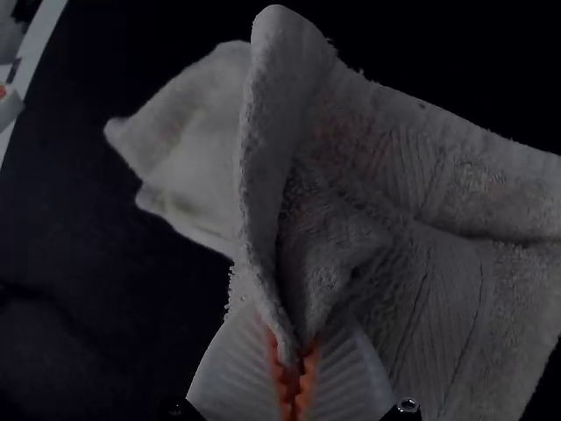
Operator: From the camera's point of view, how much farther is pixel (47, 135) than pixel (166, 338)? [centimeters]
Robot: 16.4 cm
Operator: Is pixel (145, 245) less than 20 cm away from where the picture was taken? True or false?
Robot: false
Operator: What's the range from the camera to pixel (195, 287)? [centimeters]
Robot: 29.8 cm
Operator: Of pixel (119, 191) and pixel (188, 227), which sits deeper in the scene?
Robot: pixel (119, 191)
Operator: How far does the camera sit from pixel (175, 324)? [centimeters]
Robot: 30.3 cm
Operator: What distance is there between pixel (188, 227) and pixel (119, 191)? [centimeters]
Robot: 9.0 cm
